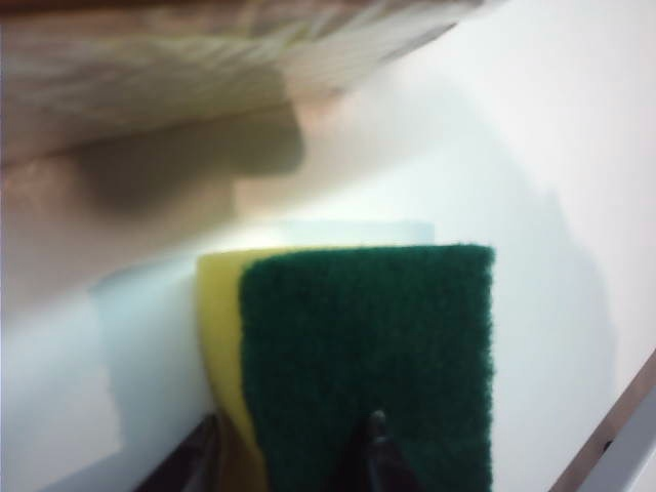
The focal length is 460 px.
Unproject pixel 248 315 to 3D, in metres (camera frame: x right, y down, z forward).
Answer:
(-0.015, 0.012, 0.080)

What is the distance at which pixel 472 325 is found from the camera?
0.368ft

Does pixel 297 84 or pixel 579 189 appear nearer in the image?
pixel 297 84

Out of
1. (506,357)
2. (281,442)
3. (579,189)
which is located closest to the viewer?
(281,442)

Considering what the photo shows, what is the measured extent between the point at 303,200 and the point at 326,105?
2.7 centimetres

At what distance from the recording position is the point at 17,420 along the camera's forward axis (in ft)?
0.28

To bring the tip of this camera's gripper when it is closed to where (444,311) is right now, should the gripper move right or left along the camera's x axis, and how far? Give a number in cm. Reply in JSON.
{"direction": "right", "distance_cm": 3.4}

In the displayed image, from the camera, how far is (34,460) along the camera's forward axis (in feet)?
0.28

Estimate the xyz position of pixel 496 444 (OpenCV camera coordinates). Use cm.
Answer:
(5.5, 6.9, 16.3)

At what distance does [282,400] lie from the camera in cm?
8.3

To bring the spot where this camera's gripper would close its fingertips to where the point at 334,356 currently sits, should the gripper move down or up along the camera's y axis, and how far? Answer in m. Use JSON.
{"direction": "up", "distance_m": 0.017}

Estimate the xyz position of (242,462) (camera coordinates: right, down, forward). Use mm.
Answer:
(-18, 42, 90)

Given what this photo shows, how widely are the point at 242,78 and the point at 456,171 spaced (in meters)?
0.09

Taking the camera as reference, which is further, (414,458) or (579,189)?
(579,189)

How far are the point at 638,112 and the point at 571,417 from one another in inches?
6.01

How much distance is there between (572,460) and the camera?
191 millimetres

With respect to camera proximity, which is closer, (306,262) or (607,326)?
(306,262)

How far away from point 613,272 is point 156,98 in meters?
0.21

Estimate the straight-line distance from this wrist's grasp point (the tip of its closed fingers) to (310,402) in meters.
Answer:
0.01

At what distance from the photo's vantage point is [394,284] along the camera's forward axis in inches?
3.82

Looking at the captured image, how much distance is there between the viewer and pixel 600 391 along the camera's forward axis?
205 mm

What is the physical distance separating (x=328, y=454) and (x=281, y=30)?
2.90 inches

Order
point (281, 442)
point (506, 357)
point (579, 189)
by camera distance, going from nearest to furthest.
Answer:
point (281, 442) → point (506, 357) → point (579, 189)

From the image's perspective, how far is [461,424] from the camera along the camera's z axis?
110mm

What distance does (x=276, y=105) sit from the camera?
0.12 m

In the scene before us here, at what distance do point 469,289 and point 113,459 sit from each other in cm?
8.5

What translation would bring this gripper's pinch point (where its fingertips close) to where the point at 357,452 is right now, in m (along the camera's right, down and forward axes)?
(0.013, 0.002, -0.003)
